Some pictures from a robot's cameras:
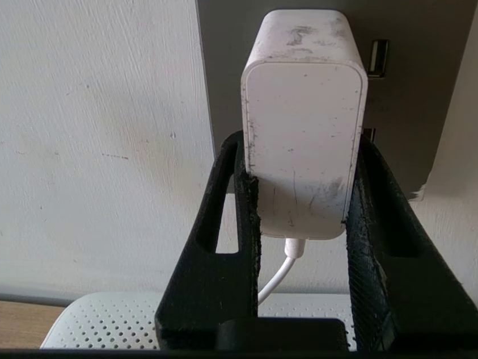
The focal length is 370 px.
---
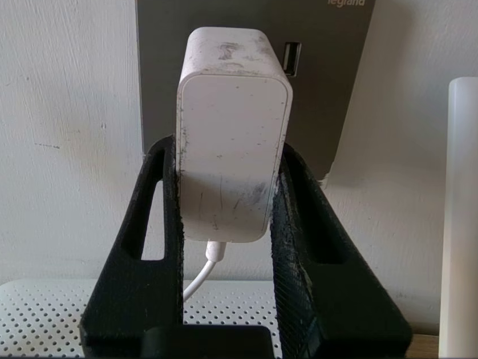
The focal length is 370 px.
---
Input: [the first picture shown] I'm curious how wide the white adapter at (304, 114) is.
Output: The real width of the white adapter at (304, 114) is roughly 31 millimeters.
